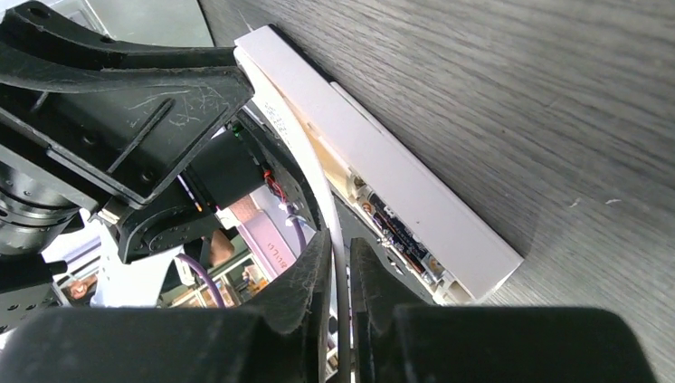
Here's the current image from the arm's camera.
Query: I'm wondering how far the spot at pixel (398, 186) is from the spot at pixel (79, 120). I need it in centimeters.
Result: The 3D distance between the spot at pixel (79, 120) and the spot at pixel (398, 186) comes to 15.5 centimeters.
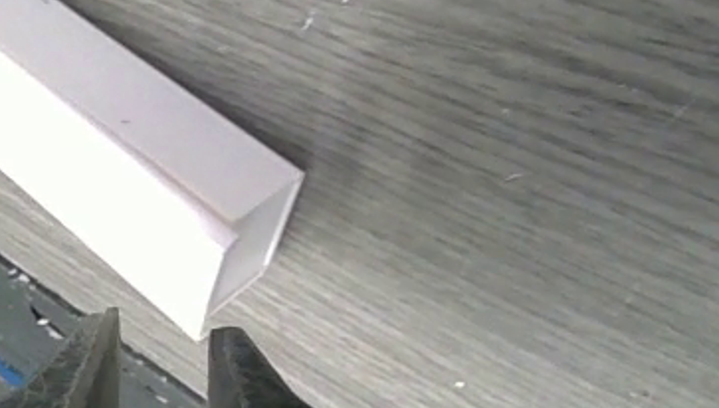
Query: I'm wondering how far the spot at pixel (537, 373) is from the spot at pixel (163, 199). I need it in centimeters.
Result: The 3D distance between the spot at pixel (163, 199) and the spot at pixel (537, 373) comes to 7.1 centimeters.
